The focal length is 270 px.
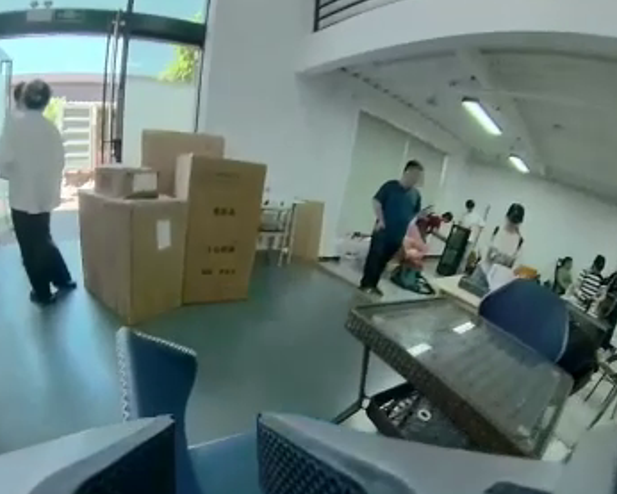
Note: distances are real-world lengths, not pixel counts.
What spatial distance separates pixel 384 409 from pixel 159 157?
2.33 m

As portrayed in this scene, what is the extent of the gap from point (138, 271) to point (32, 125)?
1.19 m

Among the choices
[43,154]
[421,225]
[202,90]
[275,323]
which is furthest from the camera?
[421,225]

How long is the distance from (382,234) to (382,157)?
2.21 metres

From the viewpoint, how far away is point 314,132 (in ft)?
13.33

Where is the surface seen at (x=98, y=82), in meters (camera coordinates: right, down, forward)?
(-2.241, -2.085, 2.351)

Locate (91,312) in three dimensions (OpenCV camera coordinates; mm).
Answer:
(-1483, 437, 1430)

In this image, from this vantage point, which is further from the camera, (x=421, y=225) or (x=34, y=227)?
(x=421, y=225)

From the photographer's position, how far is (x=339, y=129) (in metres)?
4.34

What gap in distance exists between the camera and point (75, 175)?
2.40 m

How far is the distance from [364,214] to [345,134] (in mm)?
1489

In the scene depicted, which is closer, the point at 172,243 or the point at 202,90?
the point at 172,243

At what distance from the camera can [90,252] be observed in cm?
154.8

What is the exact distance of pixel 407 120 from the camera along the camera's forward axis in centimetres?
528.1

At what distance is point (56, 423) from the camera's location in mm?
641

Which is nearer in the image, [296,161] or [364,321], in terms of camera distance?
[364,321]

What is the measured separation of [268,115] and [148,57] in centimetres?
168.7

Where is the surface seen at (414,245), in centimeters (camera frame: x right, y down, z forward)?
(197.2, -5.9, 524.7)

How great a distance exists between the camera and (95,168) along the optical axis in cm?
148.2

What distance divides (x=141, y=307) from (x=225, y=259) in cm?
74.6

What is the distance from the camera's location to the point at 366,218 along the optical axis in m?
5.29

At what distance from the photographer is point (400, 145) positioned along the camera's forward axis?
5401 mm

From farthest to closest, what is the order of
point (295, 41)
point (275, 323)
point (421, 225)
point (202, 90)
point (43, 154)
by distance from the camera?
point (421, 225)
point (295, 41)
point (202, 90)
point (275, 323)
point (43, 154)
